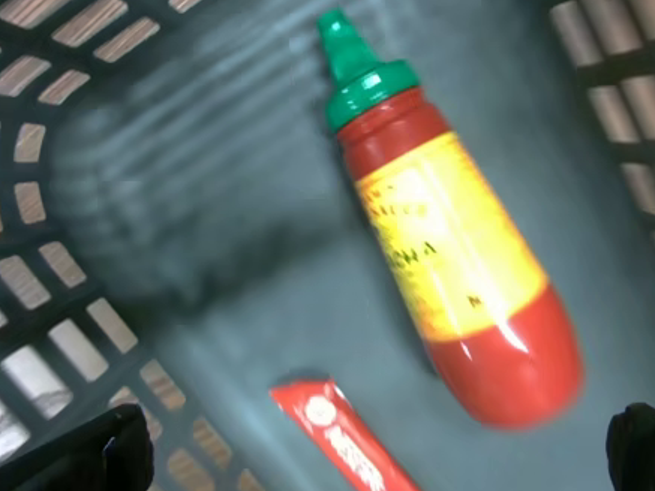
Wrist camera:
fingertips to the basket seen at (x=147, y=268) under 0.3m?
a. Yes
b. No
a. Yes
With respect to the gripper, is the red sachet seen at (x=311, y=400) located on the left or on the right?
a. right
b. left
b. left
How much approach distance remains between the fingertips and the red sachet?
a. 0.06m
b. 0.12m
b. 0.12m
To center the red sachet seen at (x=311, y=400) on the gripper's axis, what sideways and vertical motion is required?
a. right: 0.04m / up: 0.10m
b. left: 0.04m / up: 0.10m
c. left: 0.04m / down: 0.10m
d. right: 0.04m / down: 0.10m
c. left: 0.04m / down: 0.10m
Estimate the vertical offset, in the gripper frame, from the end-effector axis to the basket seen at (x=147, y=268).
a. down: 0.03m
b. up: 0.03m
a. down: 0.03m
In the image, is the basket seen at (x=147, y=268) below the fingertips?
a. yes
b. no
b. no
